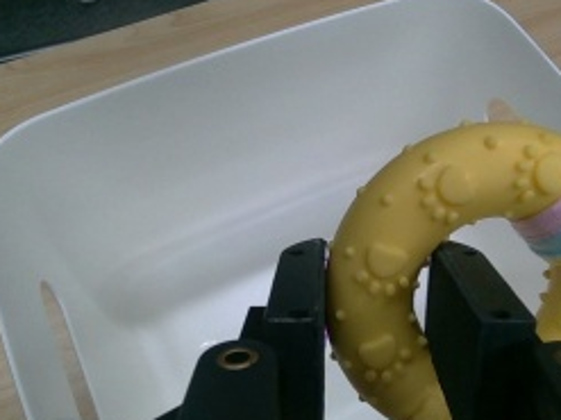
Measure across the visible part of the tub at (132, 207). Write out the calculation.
Real size ≈ 25.7 cm
Edge pixels: (1, 324), (506, 14)
Apparent size = √((506 − 1)² + (324 − 14)²) = 593 px
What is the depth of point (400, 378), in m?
0.096
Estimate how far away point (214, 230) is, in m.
0.333
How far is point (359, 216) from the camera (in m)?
0.094
